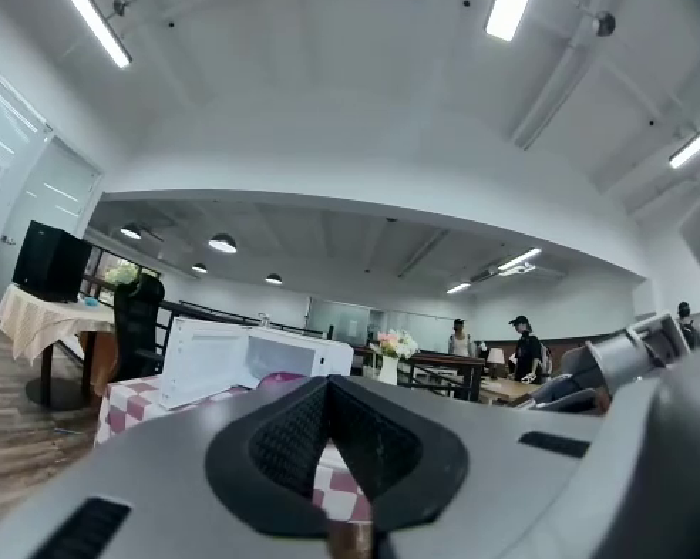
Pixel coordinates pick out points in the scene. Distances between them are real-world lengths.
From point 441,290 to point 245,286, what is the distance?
17.185 ft

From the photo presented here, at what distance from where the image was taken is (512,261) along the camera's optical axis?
12.198ft

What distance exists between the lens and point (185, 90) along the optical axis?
174.7cm

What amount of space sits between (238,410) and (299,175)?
2.053 meters

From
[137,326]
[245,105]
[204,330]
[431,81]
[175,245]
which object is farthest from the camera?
[175,245]

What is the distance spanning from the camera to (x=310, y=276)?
5502mm

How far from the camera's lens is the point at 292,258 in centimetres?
558.9

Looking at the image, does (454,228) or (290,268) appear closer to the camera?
(454,228)

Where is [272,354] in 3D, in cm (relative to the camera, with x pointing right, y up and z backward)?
(-30.8, -31.1, -81.3)

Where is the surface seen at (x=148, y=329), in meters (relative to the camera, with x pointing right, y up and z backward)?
(-1.252, -0.340, -1.003)

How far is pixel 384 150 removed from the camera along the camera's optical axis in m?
1.906

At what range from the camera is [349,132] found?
193.6 cm

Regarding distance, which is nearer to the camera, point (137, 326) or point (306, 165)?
point (137, 326)

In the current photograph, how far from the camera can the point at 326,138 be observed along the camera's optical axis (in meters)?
1.914

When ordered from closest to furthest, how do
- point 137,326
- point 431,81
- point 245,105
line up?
point 137,326 → point 431,81 → point 245,105

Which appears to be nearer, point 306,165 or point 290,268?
point 306,165

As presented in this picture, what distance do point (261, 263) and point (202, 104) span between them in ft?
13.174

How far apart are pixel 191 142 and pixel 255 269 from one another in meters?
3.825

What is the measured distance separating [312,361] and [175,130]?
11.181ft

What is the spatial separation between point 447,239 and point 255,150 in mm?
3587

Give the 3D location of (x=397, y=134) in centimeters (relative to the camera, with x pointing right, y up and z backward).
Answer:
(52.9, 148.9, -195.4)

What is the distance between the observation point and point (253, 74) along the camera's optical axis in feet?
5.809

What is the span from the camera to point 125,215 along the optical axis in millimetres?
3363
